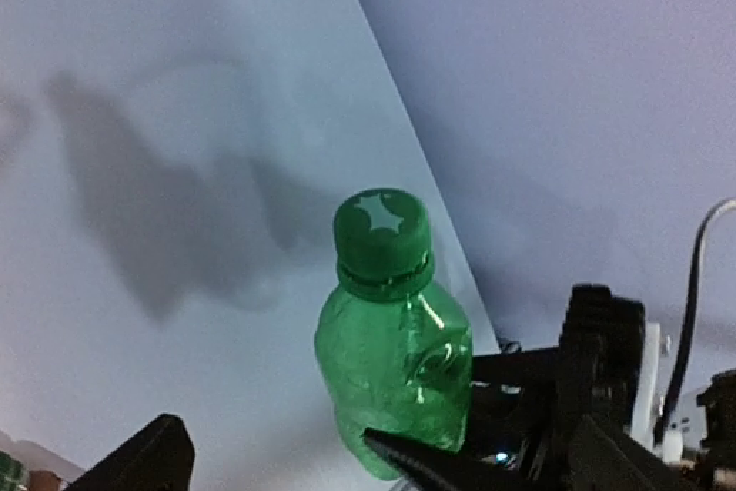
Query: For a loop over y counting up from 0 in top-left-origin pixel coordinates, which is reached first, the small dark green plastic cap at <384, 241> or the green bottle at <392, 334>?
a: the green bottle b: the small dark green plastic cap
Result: b
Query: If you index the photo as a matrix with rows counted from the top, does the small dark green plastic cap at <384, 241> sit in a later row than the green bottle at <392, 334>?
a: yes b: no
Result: b
